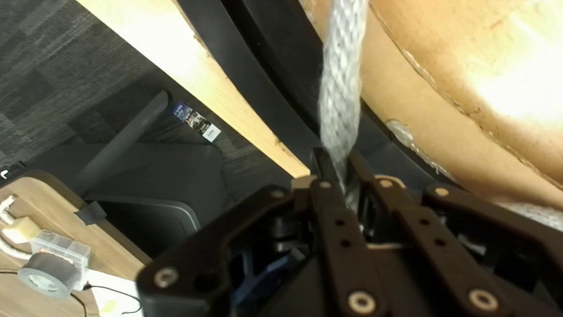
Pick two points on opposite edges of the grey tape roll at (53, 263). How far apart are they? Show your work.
Real size ≈ 9.8 cm
Opposite edges: (41, 292), (59, 256)
Size in the image = √((59 − 41)² + (292 − 256)²) = 40 px
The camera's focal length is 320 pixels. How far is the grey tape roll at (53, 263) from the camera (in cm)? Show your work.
Distance from the camera = focal length × real size ÷ size in the image = 320 × 9.8 ÷ 40 = 78.4 cm
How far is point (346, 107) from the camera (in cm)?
15.3
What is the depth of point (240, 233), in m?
0.097
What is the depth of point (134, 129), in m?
1.125
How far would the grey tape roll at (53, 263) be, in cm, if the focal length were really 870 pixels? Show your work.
Distance from the camera = focal length × real size ÷ size in the image = 870 × 9.8 ÷ 40 = 213.2 cm
